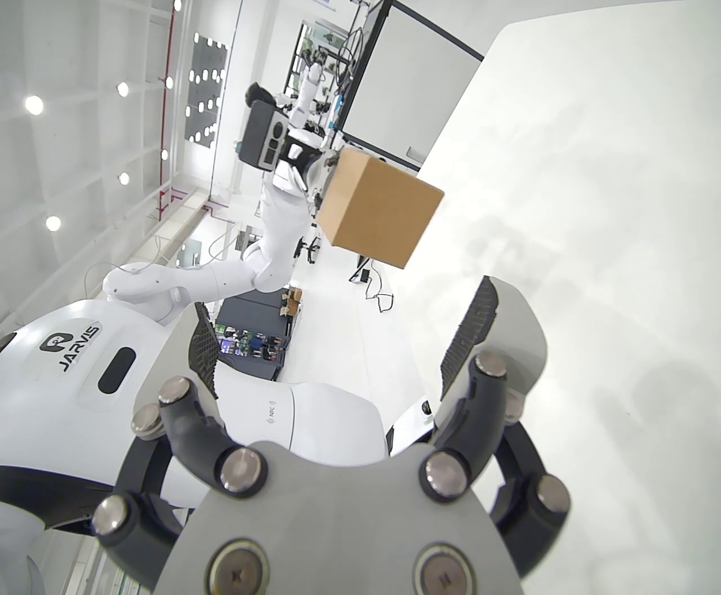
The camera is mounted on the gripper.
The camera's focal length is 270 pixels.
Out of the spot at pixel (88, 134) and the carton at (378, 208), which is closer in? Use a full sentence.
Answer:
The spot at pixel (88, 134) and the carton at (378, 208) differ in depth, and the closer of them is the carton at (378, 208).
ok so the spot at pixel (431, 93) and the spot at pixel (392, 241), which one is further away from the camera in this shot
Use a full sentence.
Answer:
When the spot at pixel (431, 93) and the spot at pixel (392, 241) are compared by camera distance, the farther is the spot at pixel (431, 93).
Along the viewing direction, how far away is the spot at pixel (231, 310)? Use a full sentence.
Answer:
From the viewpoint of this photo, the spot at pixel (231, 310) is 439.0 cm away.
